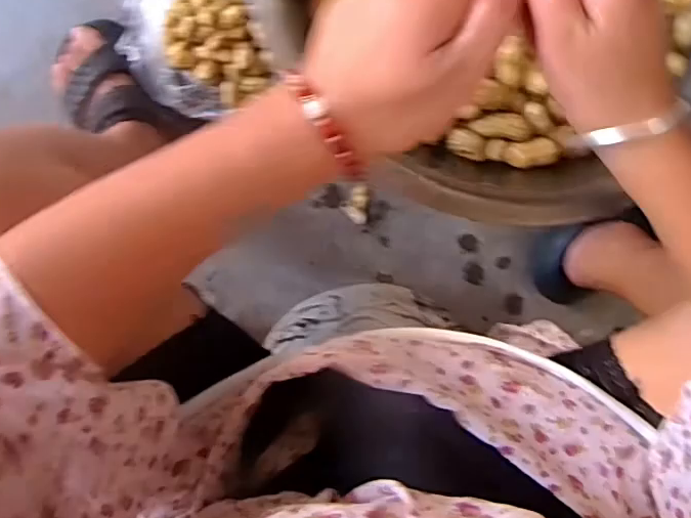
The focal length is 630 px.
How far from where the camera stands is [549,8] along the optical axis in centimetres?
24.2

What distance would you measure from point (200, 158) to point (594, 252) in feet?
1.819

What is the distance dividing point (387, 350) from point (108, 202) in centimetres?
19.8

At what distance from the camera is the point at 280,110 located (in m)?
0.262

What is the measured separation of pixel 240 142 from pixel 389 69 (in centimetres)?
7.0

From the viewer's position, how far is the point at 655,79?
0.250m

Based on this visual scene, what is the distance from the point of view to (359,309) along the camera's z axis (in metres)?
0.715

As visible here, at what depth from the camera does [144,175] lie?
265 mm

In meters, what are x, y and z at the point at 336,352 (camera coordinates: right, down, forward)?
(-0.006, 0.057, 0.379)

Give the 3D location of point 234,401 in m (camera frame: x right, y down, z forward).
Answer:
(-0.070, 0.090, 0.387)

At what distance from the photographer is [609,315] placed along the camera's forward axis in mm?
775

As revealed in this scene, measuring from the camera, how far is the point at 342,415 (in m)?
0.399

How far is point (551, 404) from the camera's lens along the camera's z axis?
0.382m

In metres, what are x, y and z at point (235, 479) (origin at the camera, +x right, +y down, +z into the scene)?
(-0.073, 0.146, 0.394)

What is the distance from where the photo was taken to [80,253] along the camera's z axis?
26.3cm
